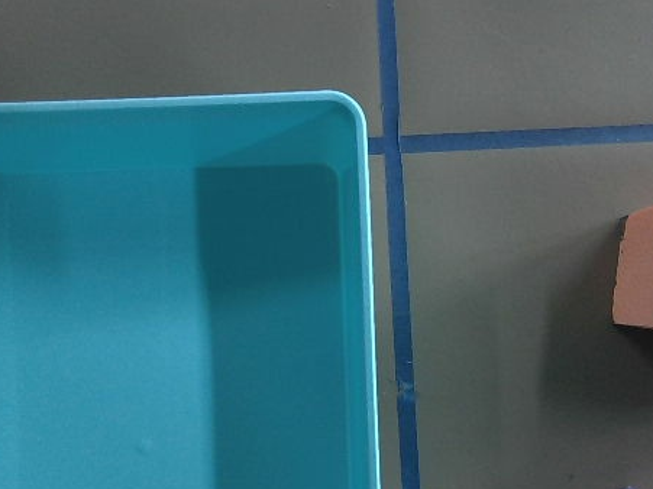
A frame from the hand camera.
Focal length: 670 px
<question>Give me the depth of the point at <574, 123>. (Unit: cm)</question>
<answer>37.6 cm</answer>
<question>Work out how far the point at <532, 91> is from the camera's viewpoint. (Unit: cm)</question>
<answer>37.7 cm</answer>
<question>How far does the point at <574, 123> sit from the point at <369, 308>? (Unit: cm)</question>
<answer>18.6 cm</answer>
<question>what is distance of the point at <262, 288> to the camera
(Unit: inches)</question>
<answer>14.6 in</answer>
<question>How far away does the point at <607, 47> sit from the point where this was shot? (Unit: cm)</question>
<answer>37.8 cm</answer>
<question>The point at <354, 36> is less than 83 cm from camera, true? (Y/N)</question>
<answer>Y</answer>
